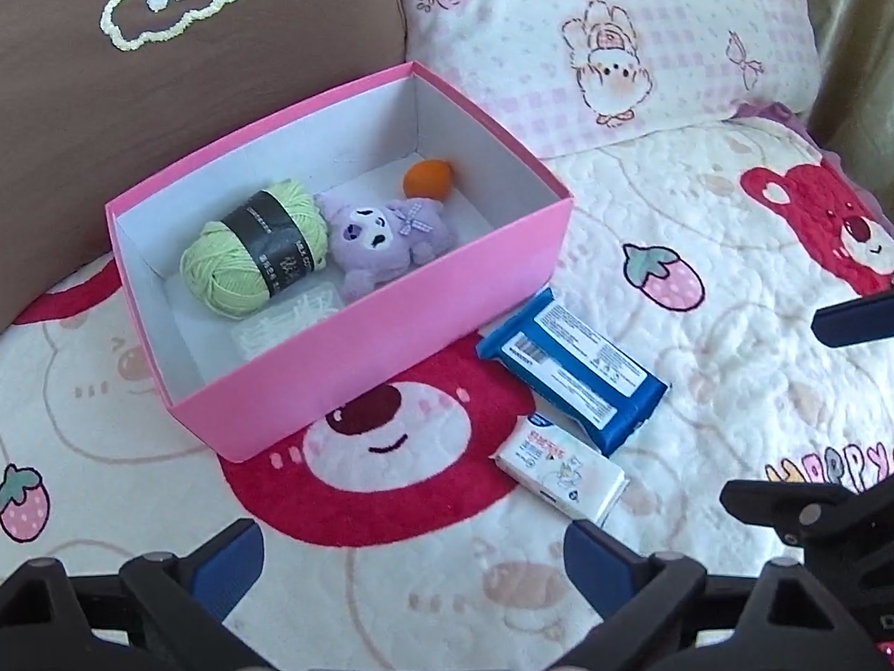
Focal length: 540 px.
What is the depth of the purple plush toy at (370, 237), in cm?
42.9
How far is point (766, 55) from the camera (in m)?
0.446
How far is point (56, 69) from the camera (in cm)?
31.4
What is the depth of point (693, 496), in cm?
32.8
